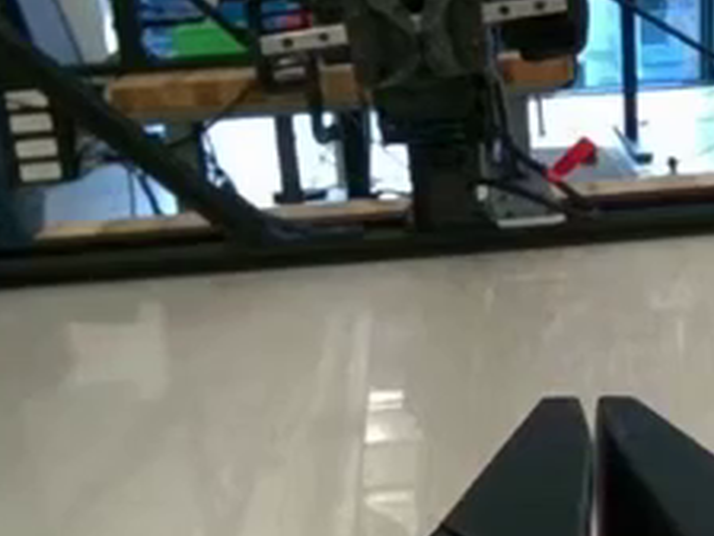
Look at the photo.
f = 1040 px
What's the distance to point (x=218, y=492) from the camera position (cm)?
Estimated at 47.5 centimetres.
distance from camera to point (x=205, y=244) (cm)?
I'd say 79.3 centimetres.
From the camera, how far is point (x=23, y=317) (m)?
Point (x=23, y=317) sits about 0.713 metres away.
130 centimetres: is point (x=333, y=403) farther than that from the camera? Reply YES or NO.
NO
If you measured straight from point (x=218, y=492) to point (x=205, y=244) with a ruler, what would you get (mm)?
Looks like 342 millimetres.
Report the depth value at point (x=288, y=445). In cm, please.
Roughly 50.7 centimetres from the viewpoint.
